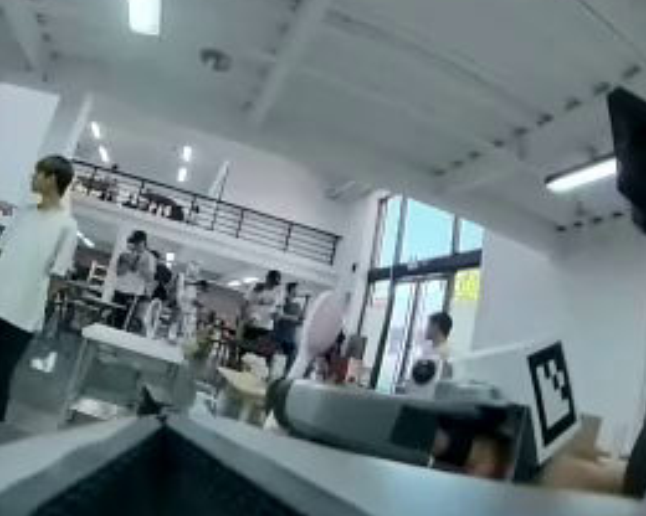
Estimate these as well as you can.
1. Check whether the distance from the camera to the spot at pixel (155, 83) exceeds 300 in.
no
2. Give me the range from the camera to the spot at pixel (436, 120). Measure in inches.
Approximately 109.6 in.
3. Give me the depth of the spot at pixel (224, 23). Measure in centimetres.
Looks like 210.1 cm.
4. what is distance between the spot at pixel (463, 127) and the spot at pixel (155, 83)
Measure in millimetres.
Roughly 2487 mm.
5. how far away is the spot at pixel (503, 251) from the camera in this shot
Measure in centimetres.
About 529.0 cm from the camera.
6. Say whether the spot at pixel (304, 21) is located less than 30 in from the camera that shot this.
no
